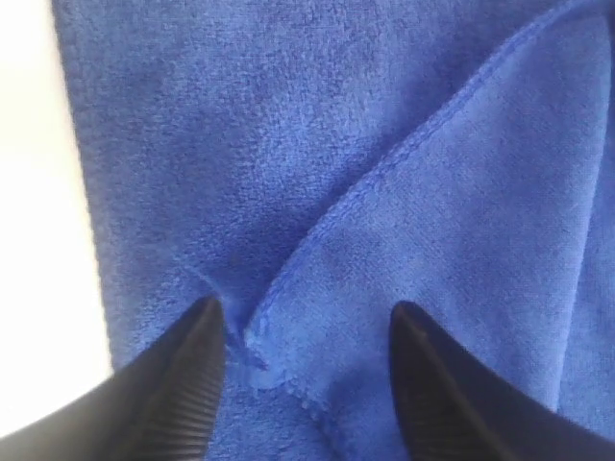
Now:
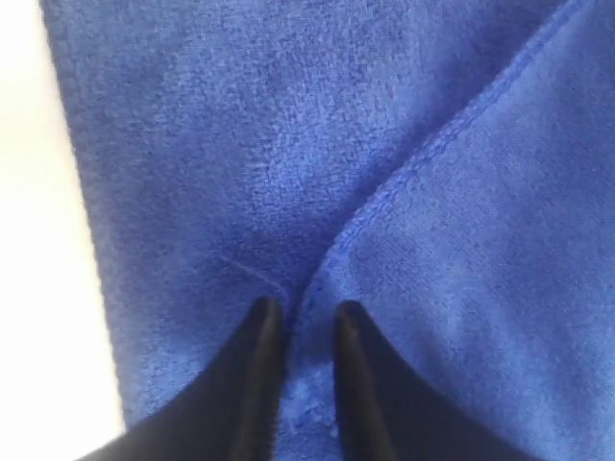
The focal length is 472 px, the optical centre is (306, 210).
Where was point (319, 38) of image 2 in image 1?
[302, 55]
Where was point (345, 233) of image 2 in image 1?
[319, 227]
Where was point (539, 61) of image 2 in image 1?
[489, 85]
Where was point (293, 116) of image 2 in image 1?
[277, 122]
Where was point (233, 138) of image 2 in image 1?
[223, 139]
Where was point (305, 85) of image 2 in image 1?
[288, 95]
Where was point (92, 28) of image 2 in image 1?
[100, 35]
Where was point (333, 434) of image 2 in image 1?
[303, 405]
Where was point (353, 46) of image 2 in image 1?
[331, 63]
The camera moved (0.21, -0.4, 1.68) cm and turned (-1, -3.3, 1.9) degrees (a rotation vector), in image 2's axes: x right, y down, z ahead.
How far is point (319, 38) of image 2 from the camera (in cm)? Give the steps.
Same point in image 1: (302, 55)
Lens distortion: small
Corrected for the turn = (302, 55) rotated by (1, 3.3, -1.9) degrees = (324, 45)
Disparity in y = 45 - 38 = 7 px, too small to triangulate
Depth ≈ 13.0 cm
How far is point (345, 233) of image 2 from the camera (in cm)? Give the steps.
Same point in image 1: (319, 227)
Lens distortion: small
Corrected for the turn = (319, 227) rotated by (1, 3.3, -1.9) degrees = (347, 218)
Disparity in y = 218 - 233 = -15 px
Pixels from centre = 218 - 210 = 8 px
Depth = (focal length * move down - pixels from centre * move ahead) / disparity = (472 * (-0.4) - 8 * 1.68) / (-15) = (-188.8 - 13.44) / (-15) = -202.24 / (-15) = 13.5 cm
